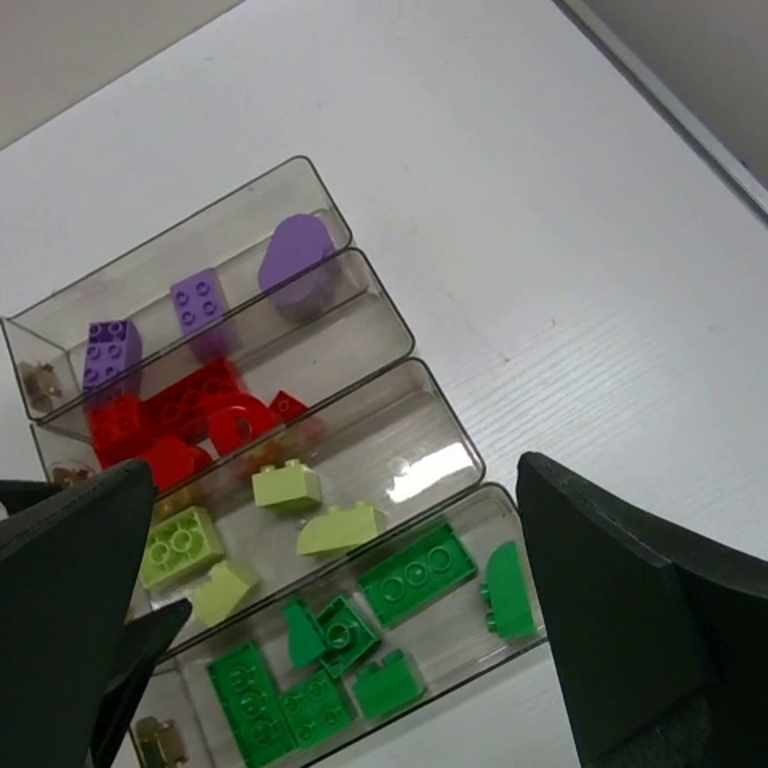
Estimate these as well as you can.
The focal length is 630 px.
If the yellow-green lego at pixel x=183, y=544 tows the dark green lego at pixel x=436, y=564 behind it, which way is the pair heading in the image, right or left?
(A) left
(B) right
A
A vertical partition drawn in the image halfway between the dark green lego at pixel x=436, y=564 and the yellow-green lego at pixel x=183, y=544 splits the picture in two. Which part holds the yellow-green lego at pixel x=183, y=544: left or right?
(A) right
(B) left
B
